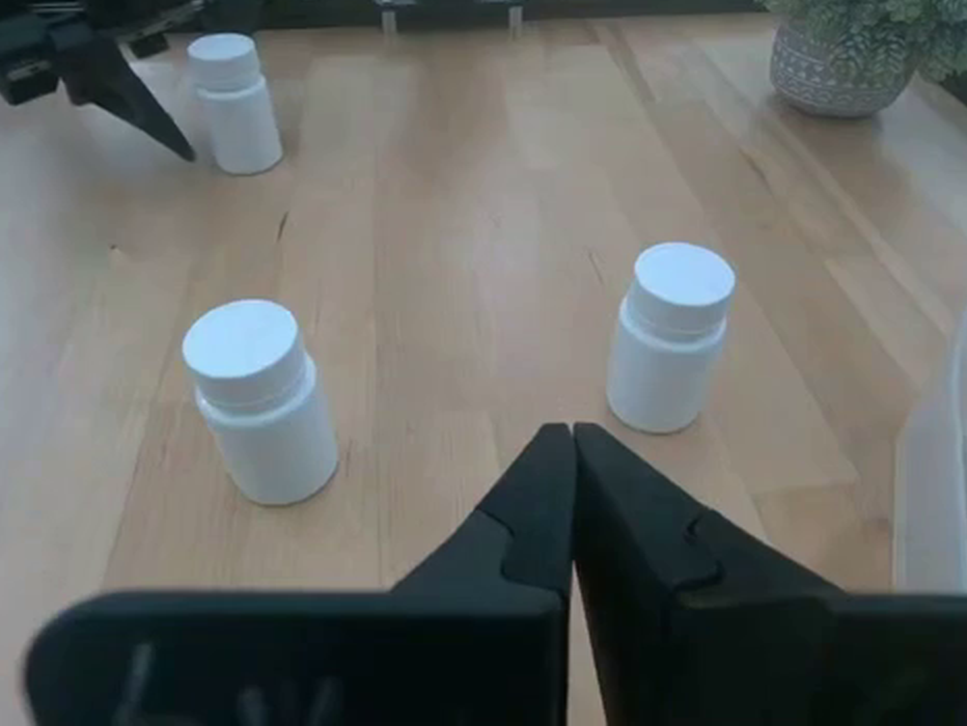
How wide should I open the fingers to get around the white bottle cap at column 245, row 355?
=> 3.3 centimetres.
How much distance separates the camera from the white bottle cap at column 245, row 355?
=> 20.9 centimetres.
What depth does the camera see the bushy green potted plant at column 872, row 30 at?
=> 39.6 centimetres.
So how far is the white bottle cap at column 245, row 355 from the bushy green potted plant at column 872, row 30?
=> 40.3 centimetres.
